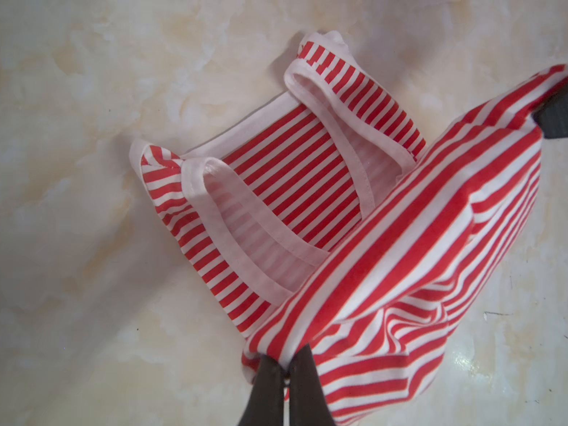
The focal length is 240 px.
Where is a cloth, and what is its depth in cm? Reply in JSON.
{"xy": [283, 198], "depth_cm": 17.4}
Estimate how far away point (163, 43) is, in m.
0.168
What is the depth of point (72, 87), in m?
0.151
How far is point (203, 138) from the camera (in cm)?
16.8
